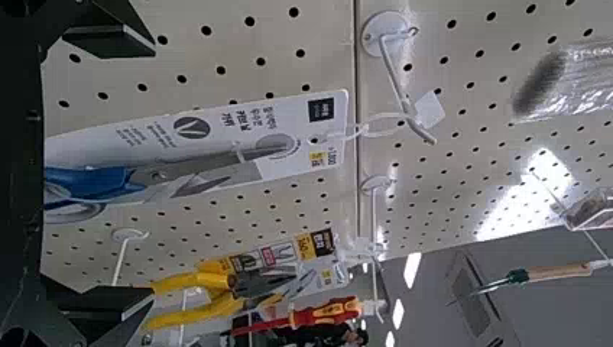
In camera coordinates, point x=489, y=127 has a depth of 31.6 cm.
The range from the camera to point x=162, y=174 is 17.2 cm.
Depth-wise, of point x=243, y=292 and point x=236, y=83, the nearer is point x=236, y=83.
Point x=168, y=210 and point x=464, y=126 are 31.7 cm apart.
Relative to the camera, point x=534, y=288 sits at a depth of 258.4 cm.
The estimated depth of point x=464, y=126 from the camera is 30.9 cm.
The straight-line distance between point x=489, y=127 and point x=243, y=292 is 29.2 cm.
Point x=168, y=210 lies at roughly 33.2 cm from the camera.
